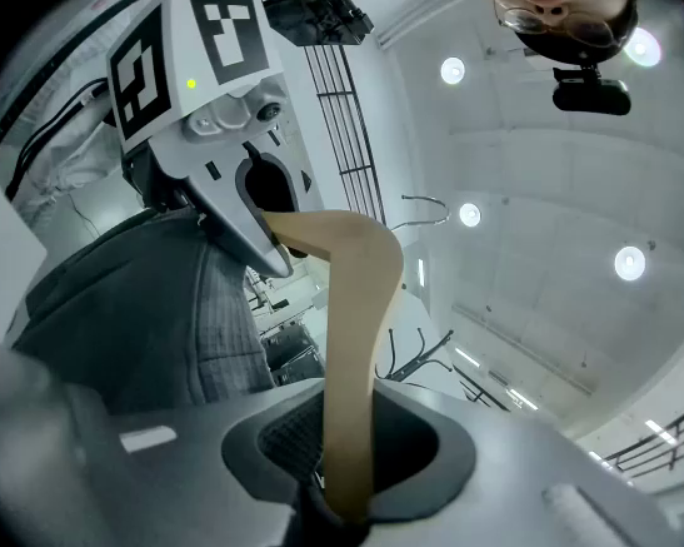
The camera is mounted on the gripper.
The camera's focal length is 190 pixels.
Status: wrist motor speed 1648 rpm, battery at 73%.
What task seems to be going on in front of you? Handling a hanger-like curved item with grippers
If you measured straight from point (515, 279) to point (388, 184) with a ruler, what would you get, in feet? Digits only. 14.0
Would you say the black coat rack @ (408, 368) sits under 2 ft away from the camera? (Y/N) N.
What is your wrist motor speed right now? My wrist motor speed is 1648 rpm.
Estimate how far point (487, 358) lies from the black coat rack @ (408, 368) in the physical scene. Measure in feet. Digits only. 22.7
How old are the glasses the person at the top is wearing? Can't tell from a photo
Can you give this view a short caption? Two grippers and a curved tan piece
